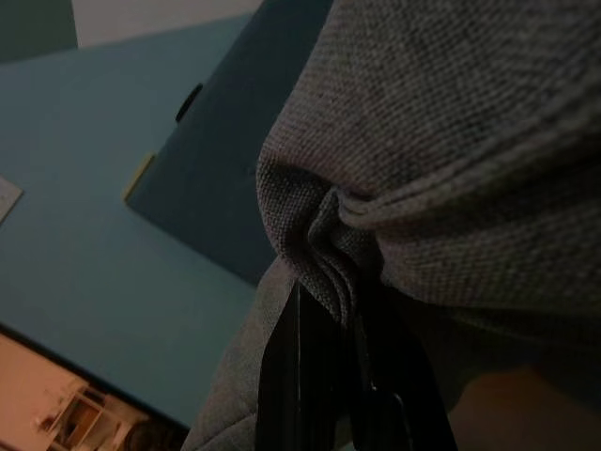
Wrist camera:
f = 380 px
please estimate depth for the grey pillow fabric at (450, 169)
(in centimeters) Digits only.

5.5

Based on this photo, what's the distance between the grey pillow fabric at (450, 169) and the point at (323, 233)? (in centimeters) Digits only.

2.9

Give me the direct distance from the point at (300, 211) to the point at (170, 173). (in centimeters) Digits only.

80.3

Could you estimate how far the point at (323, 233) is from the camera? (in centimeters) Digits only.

7.6

